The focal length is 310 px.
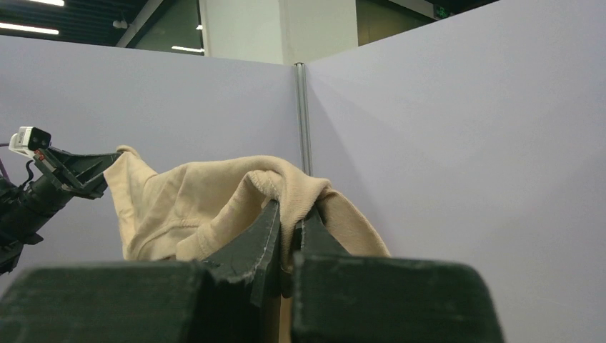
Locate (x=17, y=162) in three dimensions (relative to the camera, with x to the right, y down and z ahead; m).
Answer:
(-0.637, -0.016, 0.684)

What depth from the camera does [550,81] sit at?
2.168ft

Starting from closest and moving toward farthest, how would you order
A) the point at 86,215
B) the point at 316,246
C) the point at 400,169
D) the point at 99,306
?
the point at 99,306 → the point at 316,246 → the point at 86,215 → the point at 400,169

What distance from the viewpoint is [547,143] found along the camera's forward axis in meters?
0.68

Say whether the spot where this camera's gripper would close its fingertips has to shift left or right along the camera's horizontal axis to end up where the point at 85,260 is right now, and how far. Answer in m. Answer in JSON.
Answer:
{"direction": "left", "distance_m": 0.551}

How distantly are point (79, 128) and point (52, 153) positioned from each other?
1.074ft

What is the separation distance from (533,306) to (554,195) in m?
0.27

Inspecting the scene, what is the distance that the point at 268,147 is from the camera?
1.16 metres

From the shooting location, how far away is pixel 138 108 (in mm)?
879

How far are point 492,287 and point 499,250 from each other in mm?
105

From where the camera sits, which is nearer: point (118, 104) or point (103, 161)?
point (103, 161)

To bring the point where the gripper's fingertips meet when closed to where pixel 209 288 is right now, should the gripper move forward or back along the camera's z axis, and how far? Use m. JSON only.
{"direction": "back", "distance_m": 0.109}

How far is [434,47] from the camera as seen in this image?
33.11 inches

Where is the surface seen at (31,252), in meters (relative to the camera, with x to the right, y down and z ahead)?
(-0.641, 0.198, 0.725)

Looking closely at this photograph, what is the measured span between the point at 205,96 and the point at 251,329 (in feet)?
3.36

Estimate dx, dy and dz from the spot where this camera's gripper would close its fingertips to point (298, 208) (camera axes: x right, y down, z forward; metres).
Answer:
(0.005, -0.002, -0.025)

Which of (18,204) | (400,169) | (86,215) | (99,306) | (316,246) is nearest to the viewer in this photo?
(99,306)

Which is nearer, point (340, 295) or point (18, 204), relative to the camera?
point (340, 295)

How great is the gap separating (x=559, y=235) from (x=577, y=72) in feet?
1.15

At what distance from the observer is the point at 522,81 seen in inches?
27.56

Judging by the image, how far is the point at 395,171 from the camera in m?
0.97

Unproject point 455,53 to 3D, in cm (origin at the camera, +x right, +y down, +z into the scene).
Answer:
(41.0, -30.5, 80.1)

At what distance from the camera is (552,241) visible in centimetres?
68.6

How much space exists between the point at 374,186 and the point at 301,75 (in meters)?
0.54

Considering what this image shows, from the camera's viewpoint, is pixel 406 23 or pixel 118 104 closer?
pixel 118 104

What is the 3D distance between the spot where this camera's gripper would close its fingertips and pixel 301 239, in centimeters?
5.5

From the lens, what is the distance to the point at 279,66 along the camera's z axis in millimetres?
1186
